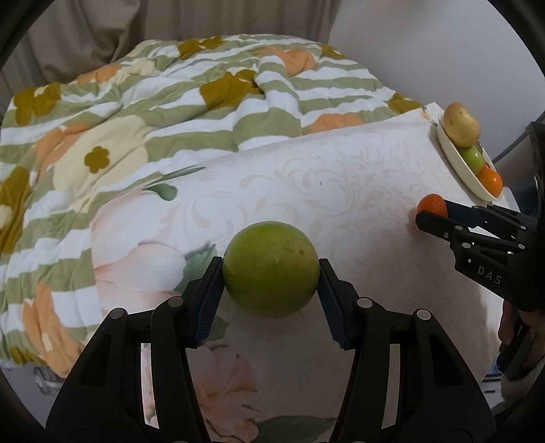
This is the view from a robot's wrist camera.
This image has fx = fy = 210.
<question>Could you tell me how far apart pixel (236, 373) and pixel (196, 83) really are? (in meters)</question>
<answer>0.627 m</answer>
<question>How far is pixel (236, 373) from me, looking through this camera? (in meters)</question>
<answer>0.104 m</answer>
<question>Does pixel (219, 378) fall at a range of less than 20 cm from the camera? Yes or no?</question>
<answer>yes</answer>
